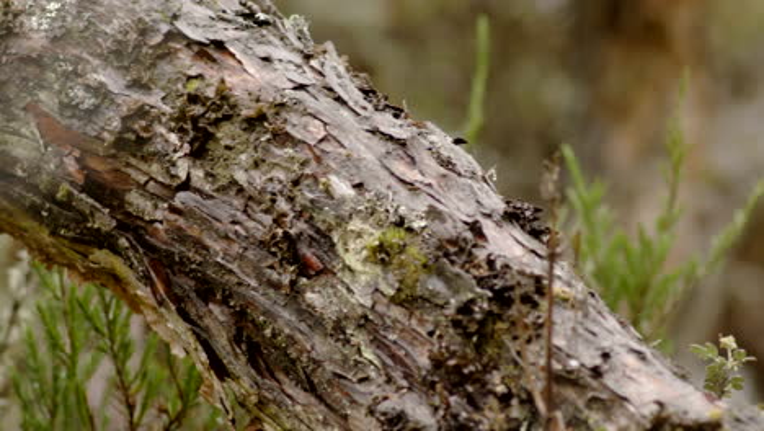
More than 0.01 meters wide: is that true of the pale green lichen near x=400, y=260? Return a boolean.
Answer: true
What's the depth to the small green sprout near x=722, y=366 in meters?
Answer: 0.713 meters
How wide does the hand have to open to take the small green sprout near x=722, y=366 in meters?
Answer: 0.031 meters
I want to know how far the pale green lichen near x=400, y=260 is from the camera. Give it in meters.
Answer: 0.705 meters
